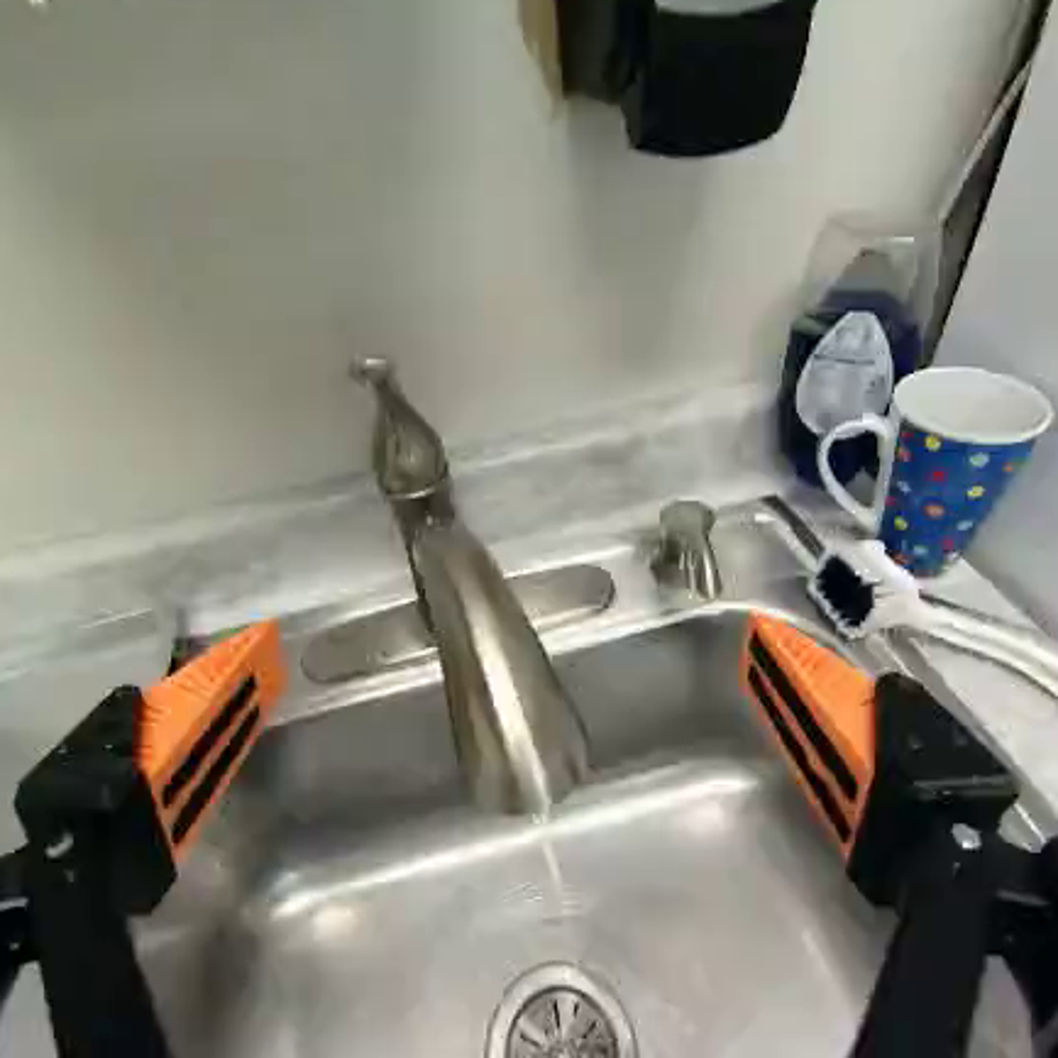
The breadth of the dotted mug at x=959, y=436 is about 0.094 m.
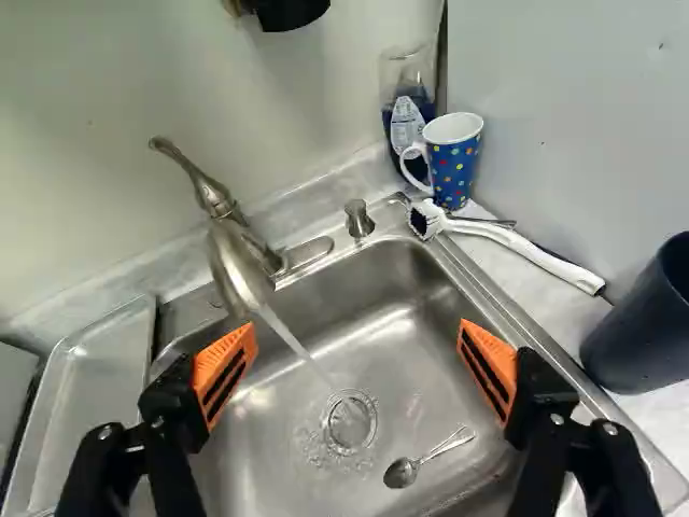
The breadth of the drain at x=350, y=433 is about 0.110 m.
